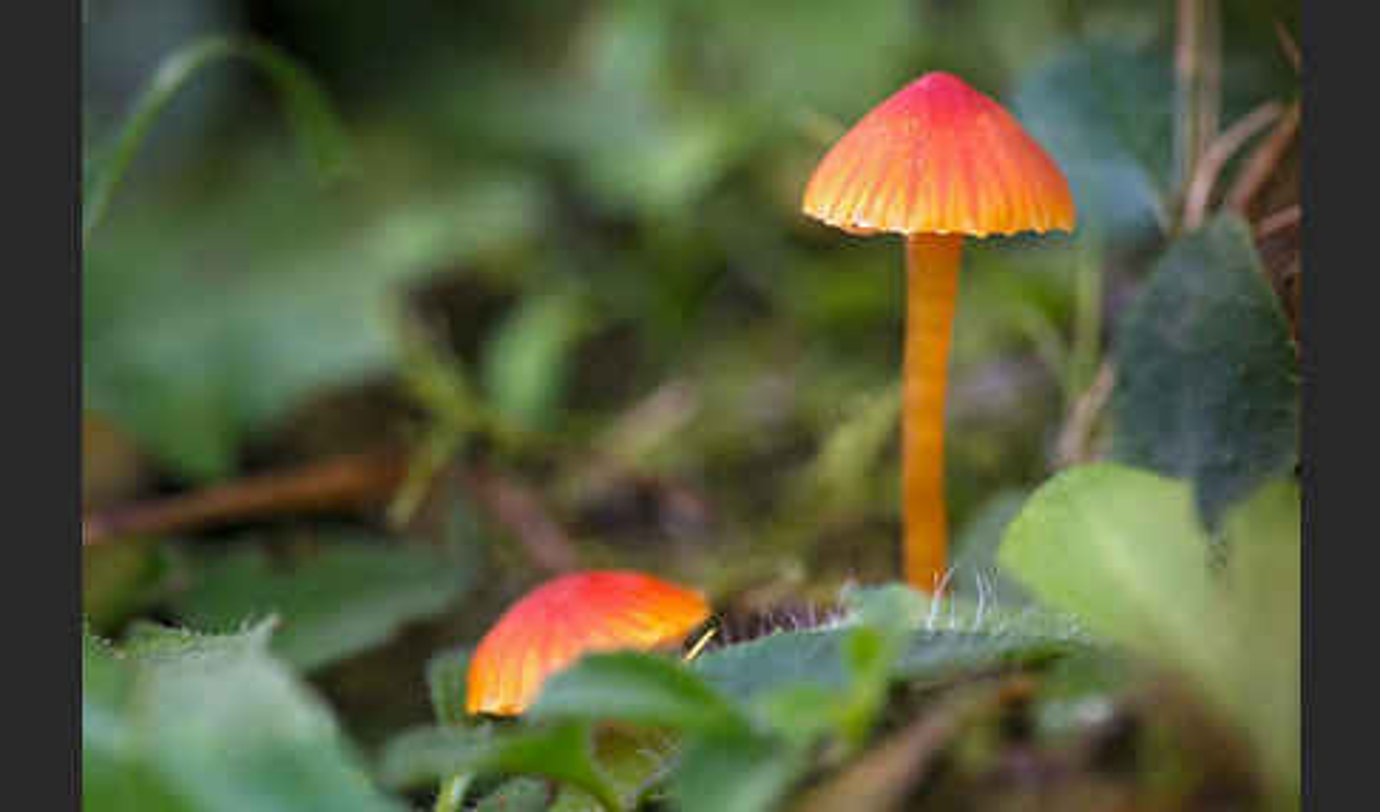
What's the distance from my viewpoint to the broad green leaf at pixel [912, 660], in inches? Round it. 6 in
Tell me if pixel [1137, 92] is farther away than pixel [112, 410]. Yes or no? no
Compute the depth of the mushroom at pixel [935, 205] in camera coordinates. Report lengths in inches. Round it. 6 in
